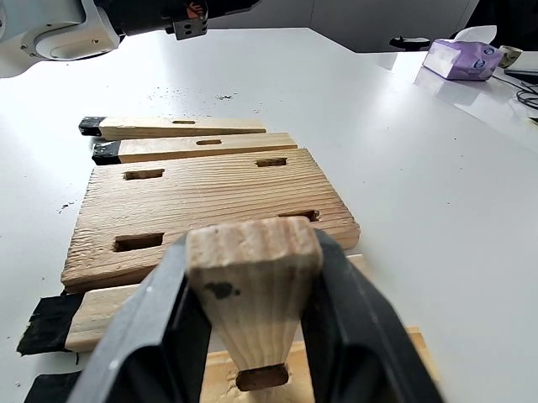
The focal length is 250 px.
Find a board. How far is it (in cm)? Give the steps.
Location: (122, 151)
Endpoints: (93, 154), (291, 138)
Apparent size = √((291 − 93)² + (154 − 138)²) = 199 px
True size ≈ 22.6 cm
Distance = focal length × true size ÷ apparent size = 250 × 22.6 ÷ 199 = 28.4 cm
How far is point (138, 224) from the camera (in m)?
0.206
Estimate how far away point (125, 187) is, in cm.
23.6
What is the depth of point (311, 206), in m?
0.238
